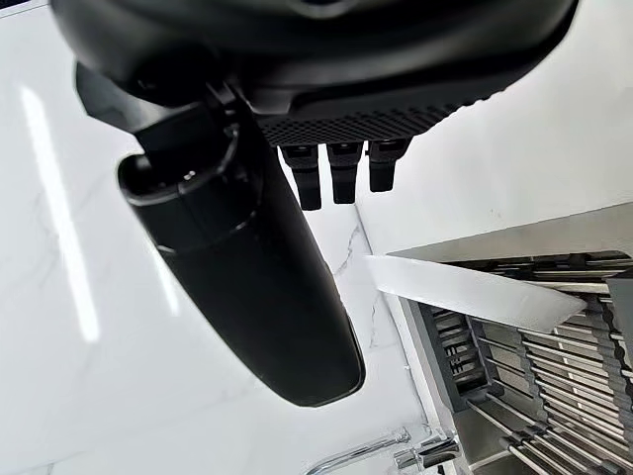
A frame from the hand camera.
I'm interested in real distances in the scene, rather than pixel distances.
distance between the spot at pixel (292, 217) and the spot at pixel (451, 138)	256 mm
the spot at pixel (292, 217) distance from viewpoint	70 mm
which farther the spot at pixel (428, 200) or the spot at pixel (395, 156)	the spot at pixel (428, 200)
depth reading for the spot at pixel (495, 122)	218 mm
the spot at pixel (214, 281) distance from lens	67 mm
